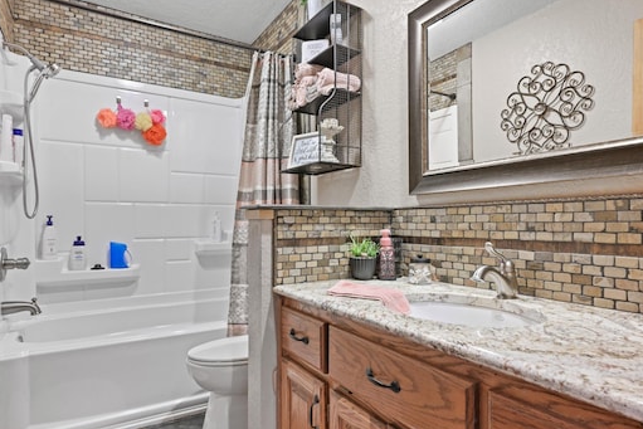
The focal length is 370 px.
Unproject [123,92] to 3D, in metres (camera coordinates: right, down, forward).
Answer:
(-1.53, -0.94, 2.94)

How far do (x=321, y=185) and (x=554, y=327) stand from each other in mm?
1681

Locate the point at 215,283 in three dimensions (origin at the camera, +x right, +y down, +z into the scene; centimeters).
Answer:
(-91, 60, 321)

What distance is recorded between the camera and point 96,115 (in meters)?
2.82

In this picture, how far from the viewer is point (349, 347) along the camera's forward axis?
1077mm

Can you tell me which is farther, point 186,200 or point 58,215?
point 186,200

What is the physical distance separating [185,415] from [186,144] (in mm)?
2082

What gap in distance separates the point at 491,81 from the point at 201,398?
2305 mm

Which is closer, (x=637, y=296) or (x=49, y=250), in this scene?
(x=637, y=296)

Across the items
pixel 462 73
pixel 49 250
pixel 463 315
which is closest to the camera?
pixel 463 315

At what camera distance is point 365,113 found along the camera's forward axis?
1.99 m

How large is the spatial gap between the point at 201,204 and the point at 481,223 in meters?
2.47

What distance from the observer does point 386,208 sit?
1779 mm

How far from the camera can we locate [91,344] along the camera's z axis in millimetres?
2025

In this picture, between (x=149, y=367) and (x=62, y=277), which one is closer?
(x=149, y=367)

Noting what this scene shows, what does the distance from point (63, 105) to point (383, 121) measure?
2.36 m

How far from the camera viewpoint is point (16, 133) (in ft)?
7.95

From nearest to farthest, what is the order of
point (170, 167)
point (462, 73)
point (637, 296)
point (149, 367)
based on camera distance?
point (637, 296) < point (462, 73) < point (149, 367) < point (170, 167)

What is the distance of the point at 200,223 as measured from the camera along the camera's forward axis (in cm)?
322

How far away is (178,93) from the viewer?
3.14 m

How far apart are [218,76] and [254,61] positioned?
108 centimetres

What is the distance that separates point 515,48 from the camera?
1.31 metres

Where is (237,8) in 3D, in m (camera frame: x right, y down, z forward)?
(-0.65, -1.59, 2.95)
